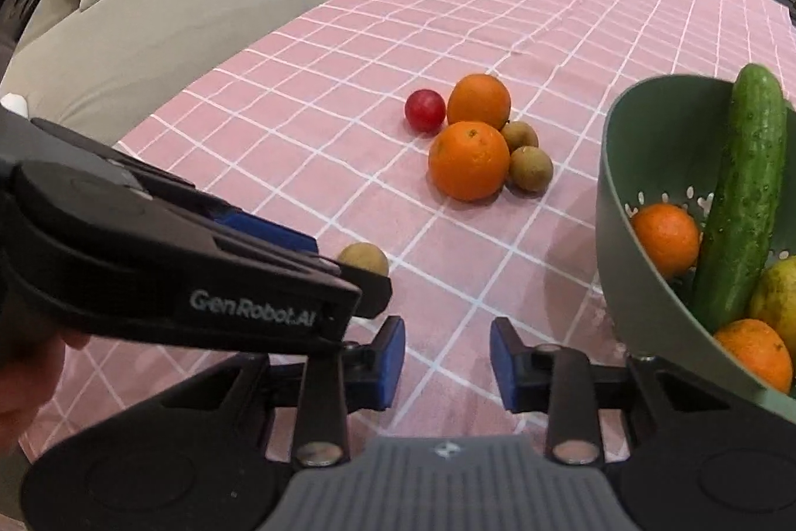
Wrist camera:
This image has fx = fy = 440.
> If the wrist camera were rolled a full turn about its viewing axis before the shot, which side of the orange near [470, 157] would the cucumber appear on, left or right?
right
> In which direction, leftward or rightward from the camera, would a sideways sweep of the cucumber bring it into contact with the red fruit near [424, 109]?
leftward
